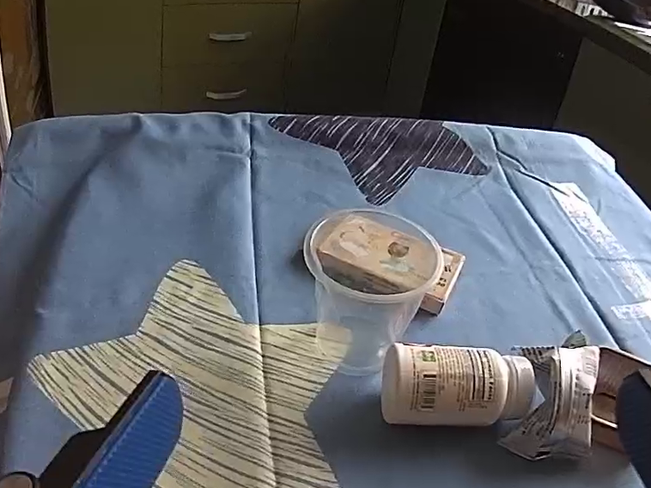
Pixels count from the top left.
grip width for the bottle @ (438, 386): 0.045 m
3D dist the bottle @ (438, 386) to the large cream star @ (247, 460): 0.112 m
lens-to-large cream star @ (247, 460) distance: 0.259 m
the dark navy star @ (381, 149) or the bottle @ (438, 386) in front: the bottle
